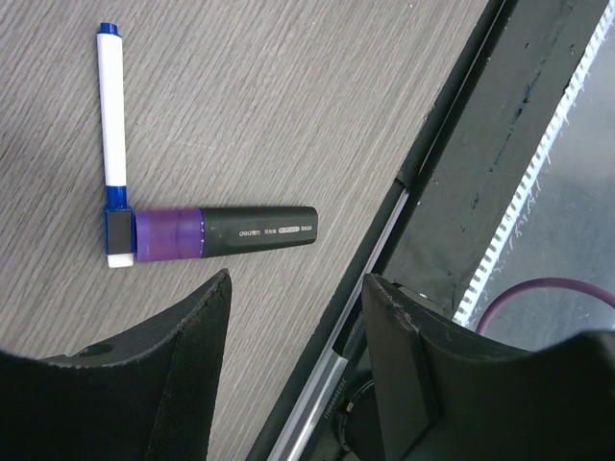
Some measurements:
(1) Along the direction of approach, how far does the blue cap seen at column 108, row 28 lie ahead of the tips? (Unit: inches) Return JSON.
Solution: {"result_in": 3.7}
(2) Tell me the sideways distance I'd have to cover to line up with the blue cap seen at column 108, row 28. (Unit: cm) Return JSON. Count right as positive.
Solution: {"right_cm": -8.4}
